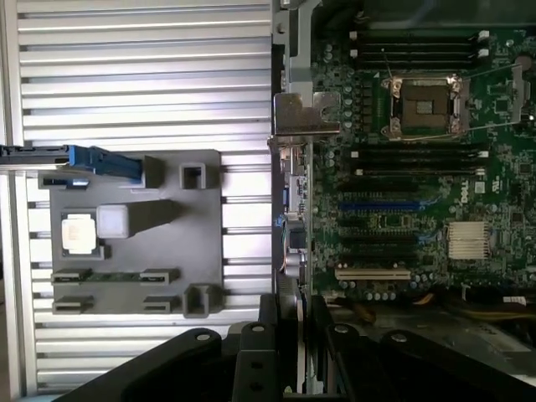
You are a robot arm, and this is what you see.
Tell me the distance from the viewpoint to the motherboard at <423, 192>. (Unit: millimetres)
390mm
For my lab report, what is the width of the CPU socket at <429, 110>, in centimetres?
8.5cm
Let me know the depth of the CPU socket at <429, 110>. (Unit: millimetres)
384mm
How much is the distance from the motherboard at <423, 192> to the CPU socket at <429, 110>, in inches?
3.8in
